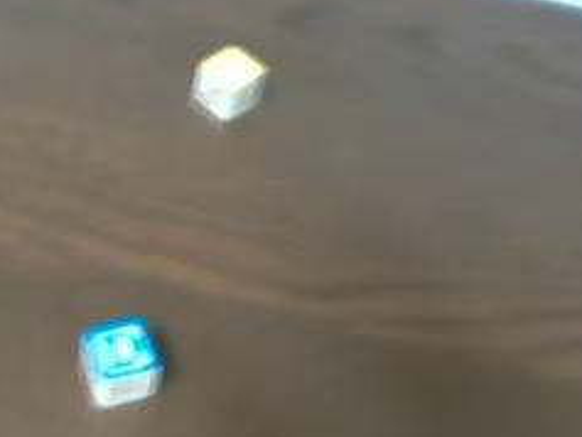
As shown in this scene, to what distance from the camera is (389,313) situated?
46.6 cm

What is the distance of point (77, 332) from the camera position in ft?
1.336

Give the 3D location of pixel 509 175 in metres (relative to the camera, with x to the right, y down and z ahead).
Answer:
(0.138, -0.026, 0.559)

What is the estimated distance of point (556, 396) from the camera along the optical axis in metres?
0.459

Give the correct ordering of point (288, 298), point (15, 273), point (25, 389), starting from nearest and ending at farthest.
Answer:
point (25, 389), point (15, 273), point (288, 298)

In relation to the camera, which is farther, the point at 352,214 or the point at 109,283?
the point at 352,214

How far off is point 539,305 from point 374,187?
11.9cm

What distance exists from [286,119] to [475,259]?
0.489 feet

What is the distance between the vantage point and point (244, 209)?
0.487 metres

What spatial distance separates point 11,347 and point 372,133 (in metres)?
0.280

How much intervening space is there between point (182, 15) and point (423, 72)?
0.175 meters

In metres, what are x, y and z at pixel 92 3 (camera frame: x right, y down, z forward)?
(-0.143, -0.154, 0.571)

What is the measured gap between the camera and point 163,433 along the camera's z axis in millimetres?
385

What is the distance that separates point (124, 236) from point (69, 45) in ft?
0.538

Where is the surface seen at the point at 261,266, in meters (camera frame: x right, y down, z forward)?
(-0.018, 0.028, 0.465)

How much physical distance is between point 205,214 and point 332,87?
15.0 centimetres

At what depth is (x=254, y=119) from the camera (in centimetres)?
53.6

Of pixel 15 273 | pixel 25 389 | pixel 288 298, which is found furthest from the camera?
pixel 288 298

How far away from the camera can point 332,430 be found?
0.411 meters

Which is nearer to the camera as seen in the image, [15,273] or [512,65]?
[15,273]

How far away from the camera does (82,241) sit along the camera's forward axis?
1.455 feet

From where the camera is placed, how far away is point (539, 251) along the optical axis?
1.715 ft

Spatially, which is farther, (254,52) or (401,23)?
(401,23)
